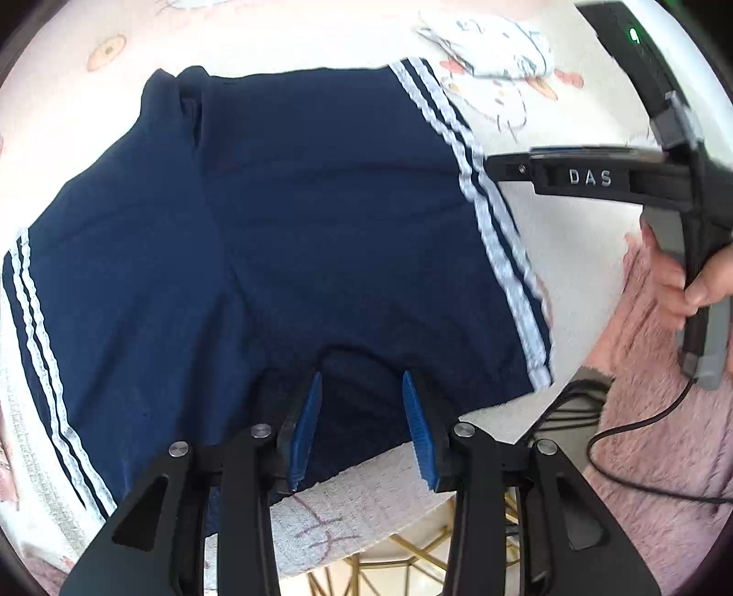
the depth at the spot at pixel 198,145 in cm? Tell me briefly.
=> Around 13.0 centimeters.
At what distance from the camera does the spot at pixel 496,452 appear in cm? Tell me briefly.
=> 6.3 centimeters from the camera.
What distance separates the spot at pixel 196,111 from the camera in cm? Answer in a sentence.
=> I'd estimate 13.5 centimeters.
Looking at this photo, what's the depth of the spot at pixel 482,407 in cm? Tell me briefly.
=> Roughly 13.3 centimeters.
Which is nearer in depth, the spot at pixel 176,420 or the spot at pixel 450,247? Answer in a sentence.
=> The spot at pixel 176,420 is nearer.
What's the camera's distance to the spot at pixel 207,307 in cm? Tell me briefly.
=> About 11.8 centimeters from the camera.
